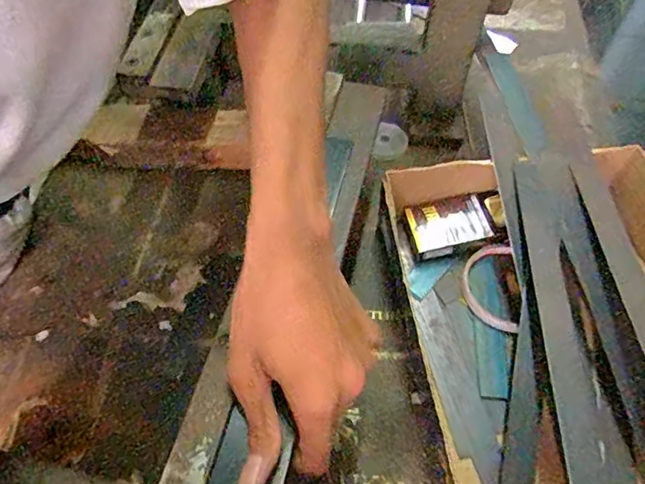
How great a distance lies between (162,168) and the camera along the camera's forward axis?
512 millimetres

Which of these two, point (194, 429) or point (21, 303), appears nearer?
point (194, 429)

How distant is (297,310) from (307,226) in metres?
0.048

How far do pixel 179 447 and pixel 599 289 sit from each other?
334 mm

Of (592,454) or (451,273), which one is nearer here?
(592,454)

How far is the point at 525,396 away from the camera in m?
0.384

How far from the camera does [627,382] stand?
1.255 feet

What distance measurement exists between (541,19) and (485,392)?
480 millimetres

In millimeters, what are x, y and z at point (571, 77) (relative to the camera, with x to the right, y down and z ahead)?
(285, -187, 586)

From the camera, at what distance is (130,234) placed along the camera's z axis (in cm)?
48.4

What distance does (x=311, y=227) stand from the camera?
0.285 m

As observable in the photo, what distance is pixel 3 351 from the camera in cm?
41.9

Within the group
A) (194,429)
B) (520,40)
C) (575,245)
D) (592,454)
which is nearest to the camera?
(194,429)

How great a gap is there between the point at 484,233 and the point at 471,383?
13.3cm

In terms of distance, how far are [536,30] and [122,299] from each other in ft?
1.878

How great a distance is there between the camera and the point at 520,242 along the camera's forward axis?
0.419m

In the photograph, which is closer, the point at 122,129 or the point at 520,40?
the point at 122,129

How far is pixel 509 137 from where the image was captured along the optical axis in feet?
1.516

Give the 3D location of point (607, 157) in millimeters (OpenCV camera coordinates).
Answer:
(272, -80, 489)

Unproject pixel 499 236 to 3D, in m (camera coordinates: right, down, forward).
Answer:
(0.157, -0.005, 0.452)

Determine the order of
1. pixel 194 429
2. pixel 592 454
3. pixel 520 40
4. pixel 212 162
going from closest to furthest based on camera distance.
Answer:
pixel 194 429 → pixel 592 454 → pixel 212 162 → pixel 520 40

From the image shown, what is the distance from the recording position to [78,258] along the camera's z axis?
47.0cm

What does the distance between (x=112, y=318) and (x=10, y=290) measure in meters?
0.100
